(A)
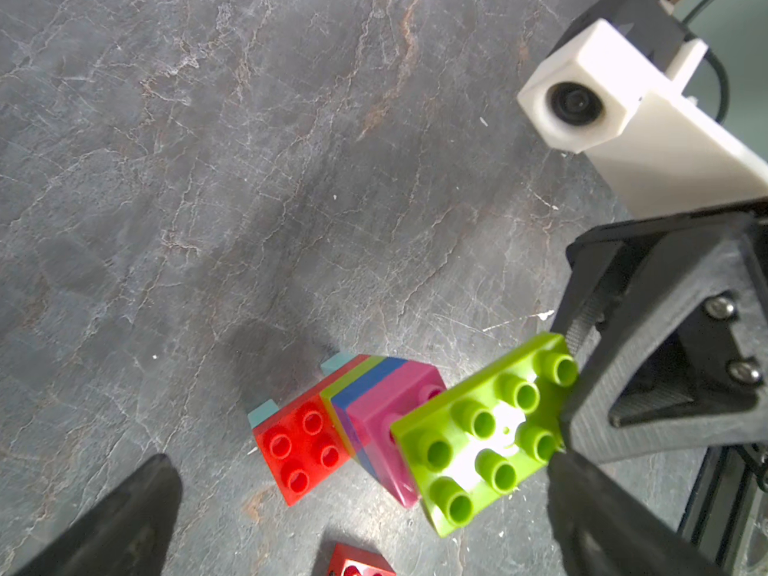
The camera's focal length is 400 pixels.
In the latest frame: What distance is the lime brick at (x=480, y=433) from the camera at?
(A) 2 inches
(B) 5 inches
(B) 5 inches
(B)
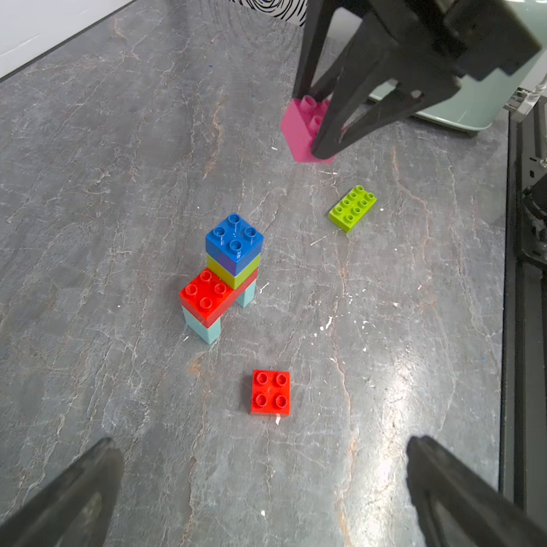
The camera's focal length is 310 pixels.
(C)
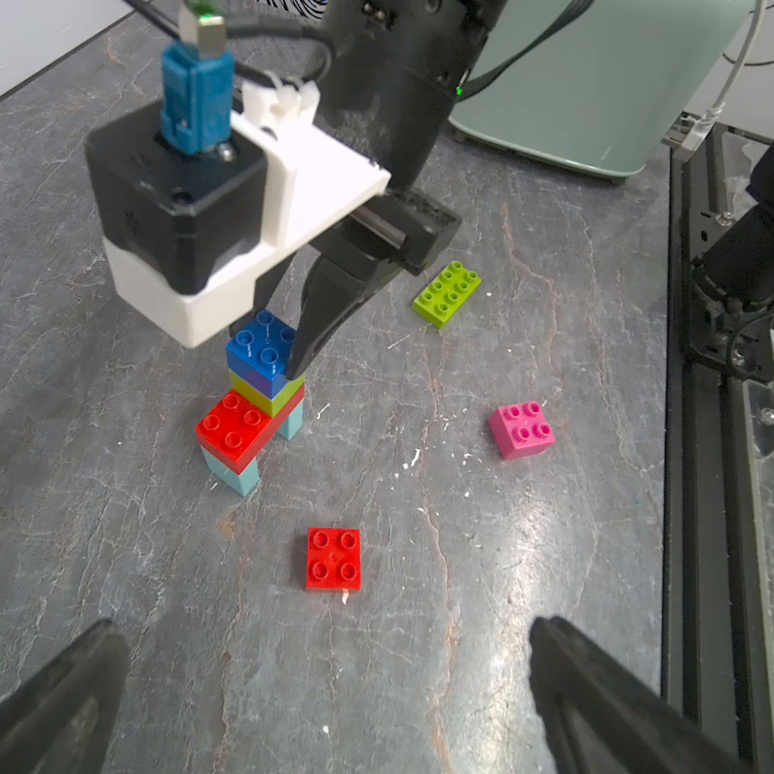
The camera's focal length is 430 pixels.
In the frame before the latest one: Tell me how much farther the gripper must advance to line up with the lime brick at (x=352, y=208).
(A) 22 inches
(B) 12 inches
(B) 12 inches
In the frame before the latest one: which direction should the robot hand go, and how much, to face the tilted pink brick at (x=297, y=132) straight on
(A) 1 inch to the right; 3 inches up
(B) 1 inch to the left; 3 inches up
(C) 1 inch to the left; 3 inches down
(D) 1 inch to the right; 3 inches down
(A) 1 inch to the right; 3 inches up
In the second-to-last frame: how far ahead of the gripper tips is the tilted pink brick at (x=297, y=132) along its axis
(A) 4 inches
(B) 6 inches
(B) 6 inches
